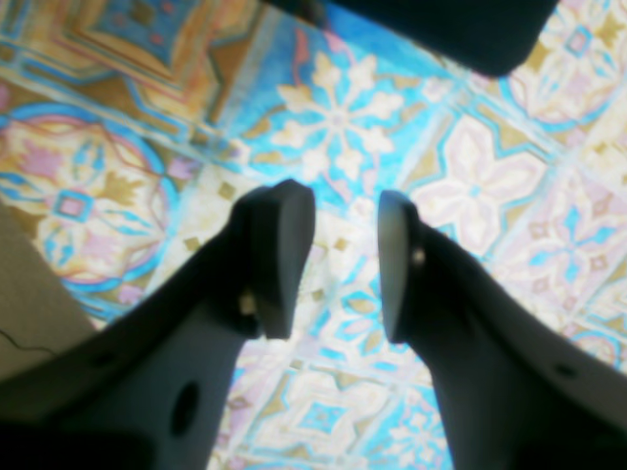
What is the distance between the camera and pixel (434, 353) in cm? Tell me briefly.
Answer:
It's roughly 8.9 cm from the lens.
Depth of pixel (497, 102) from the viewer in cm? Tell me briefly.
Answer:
Pixel (497, 102) sits about 18.3 cm away.
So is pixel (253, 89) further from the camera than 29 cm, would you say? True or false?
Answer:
false
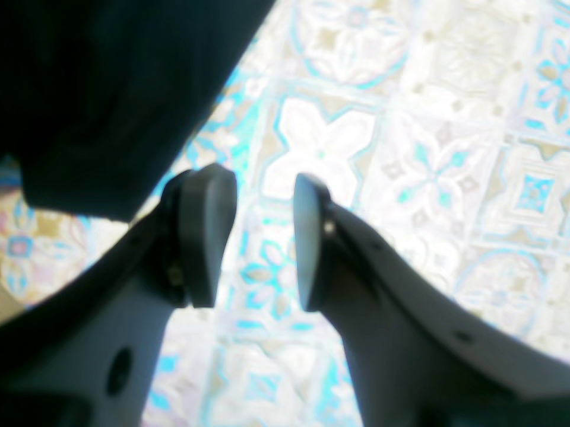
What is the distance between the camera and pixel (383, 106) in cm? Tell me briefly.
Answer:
It's roughly 23.4 cm from the lens.
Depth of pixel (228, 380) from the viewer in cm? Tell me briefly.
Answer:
Pixel (228, 380) sits about 24.1 cm away.
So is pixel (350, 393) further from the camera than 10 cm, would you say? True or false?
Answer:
true
